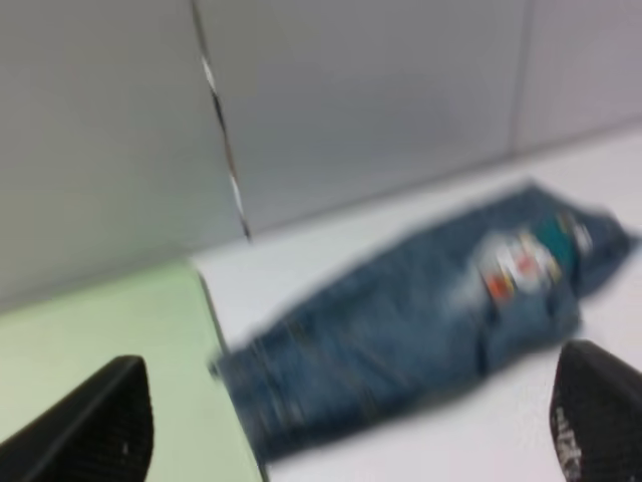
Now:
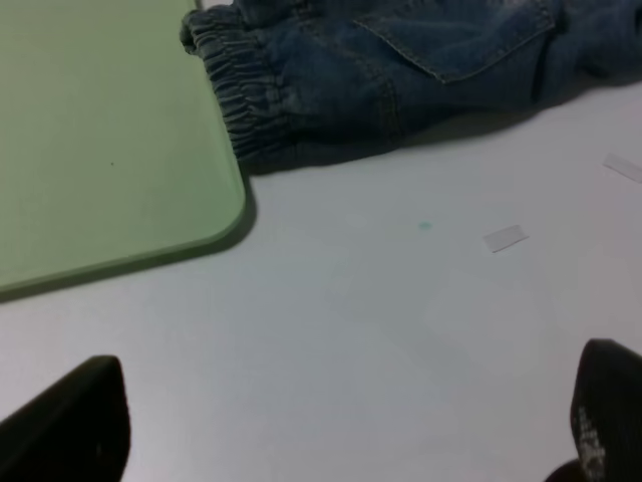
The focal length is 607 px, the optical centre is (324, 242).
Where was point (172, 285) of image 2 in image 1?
out of view
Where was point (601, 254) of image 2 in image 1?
out of view
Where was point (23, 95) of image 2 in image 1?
hidden
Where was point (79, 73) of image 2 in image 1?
hidden
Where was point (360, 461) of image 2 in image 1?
out of view
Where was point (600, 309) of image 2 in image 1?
out of view
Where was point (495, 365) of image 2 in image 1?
out of view
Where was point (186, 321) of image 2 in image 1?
out of view
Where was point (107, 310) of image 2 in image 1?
out of view
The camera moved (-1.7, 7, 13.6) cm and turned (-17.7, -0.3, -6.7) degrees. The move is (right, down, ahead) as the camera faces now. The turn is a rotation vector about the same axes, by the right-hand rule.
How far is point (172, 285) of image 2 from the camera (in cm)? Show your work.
Same point in image 1: out of view, so can't triangulate
Depth by eye: about 33.2 cm
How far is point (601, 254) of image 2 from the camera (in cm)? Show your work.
Same point in image 1: out of view, so can't triangulate
Depth by eye: about 34.6 cm
